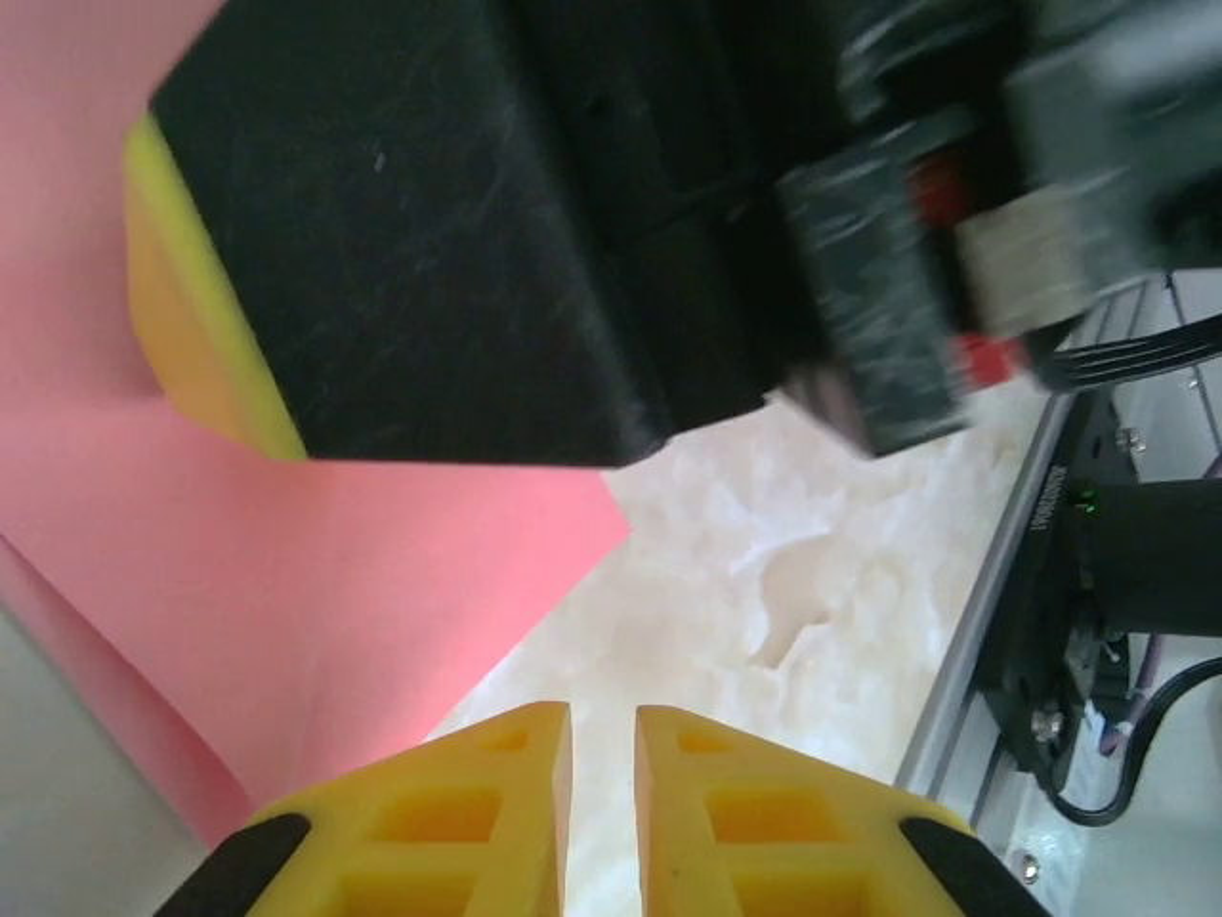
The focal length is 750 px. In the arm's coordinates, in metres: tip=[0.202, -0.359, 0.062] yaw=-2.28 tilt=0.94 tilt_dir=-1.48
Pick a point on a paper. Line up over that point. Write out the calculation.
Paper: pixel (308, 612)
Going straight down, the gripper lands at: (415, 698)
Offset right in the image ≈ -0.019 m
Offset up in the image ≈ 0.014 m
Image right, in the arm's axes = (cos(yaw), sin(yaw)) = (cos(-2.28), sin(-2.28)) = (-0.651, -0.759)
Image up, in the arm's axes = (-sin(yaw), cos(yaw)) = (0.759, -0.651)
Move = offset right × image right + offset up × image up = -0.019 × (-0.651, -0.759) + 0.014 × (0.759, -0.651) = (0.023, 0.005) m
Goal = tip + move = (0.202, -0.359) + (0.023, 0.005) = (0.225, -0.354) m
Length of the move = √(0.023² + 0.005²) = 0.024 m
Lined up before the move (within 0.02 m)? 0.024 ≥ 0.02, so no
